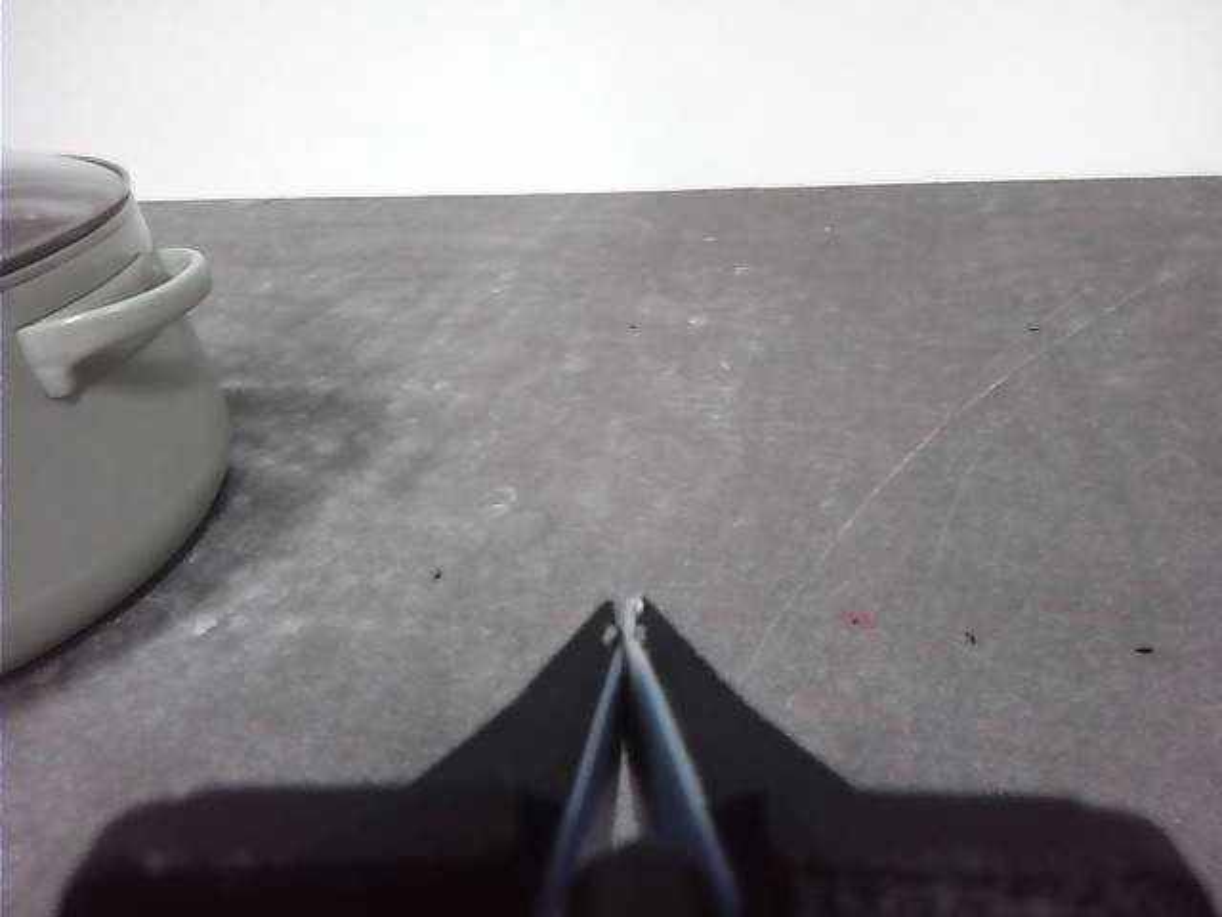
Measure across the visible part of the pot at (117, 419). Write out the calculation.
True size ≈ 17.0 cm
Edge pixels: (114, 167), (114, 604)
Size in pixels = 604 − 167 = 437 px
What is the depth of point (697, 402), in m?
0.44
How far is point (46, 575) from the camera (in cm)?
28.6
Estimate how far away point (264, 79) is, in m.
0.79
